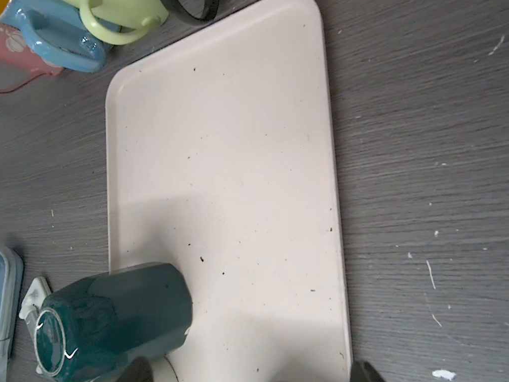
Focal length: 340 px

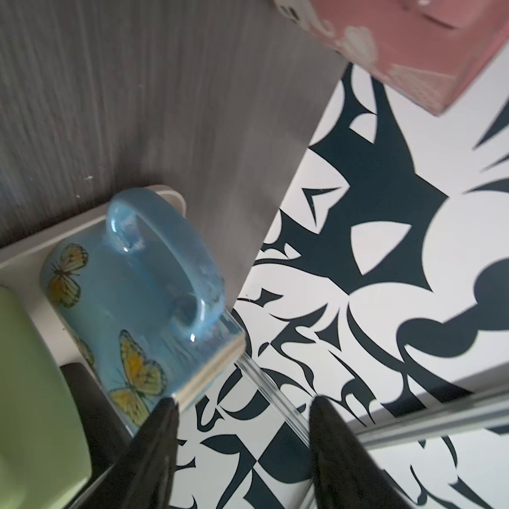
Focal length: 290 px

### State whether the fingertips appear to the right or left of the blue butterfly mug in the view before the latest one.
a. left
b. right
b

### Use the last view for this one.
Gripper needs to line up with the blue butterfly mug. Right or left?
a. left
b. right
a

